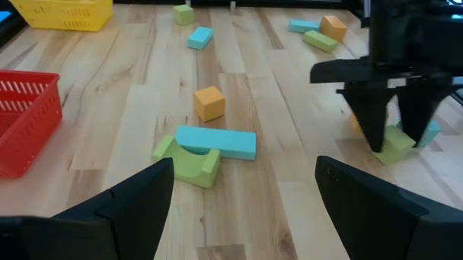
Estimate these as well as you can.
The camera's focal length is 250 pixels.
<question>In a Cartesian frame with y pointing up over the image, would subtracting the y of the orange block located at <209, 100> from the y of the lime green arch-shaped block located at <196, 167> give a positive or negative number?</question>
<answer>Negative.</answer>
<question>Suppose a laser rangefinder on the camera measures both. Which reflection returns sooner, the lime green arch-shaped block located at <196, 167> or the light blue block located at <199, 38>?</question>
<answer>The lime green arch-shaped block.</answer>
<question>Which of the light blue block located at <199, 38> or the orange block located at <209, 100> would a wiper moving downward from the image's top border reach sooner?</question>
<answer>The light blue block.</answer>
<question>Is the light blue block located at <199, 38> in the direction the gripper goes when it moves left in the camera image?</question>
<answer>Yes.</answer>
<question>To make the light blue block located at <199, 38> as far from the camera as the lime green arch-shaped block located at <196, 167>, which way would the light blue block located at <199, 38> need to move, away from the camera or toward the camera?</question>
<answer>Toward the camera.</answer>
